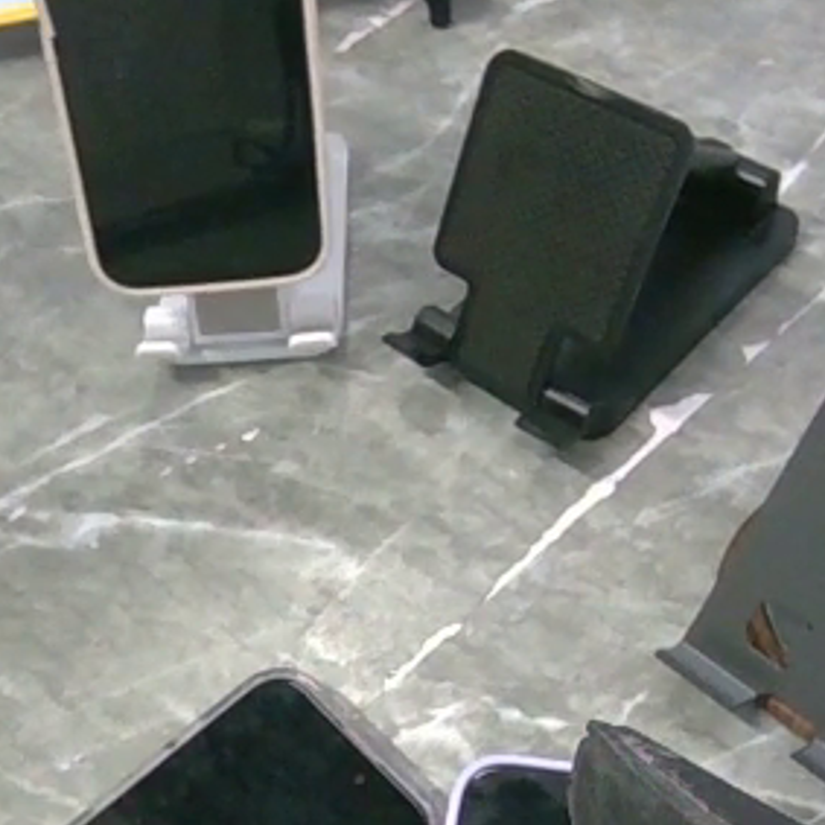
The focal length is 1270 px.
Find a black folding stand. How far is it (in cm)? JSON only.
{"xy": [584, 228], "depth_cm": 35.8}
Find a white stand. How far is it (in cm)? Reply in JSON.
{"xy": [249, 322], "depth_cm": 42.5}
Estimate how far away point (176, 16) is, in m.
0.342
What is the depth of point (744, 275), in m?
0.413
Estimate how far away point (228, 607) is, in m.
0.392
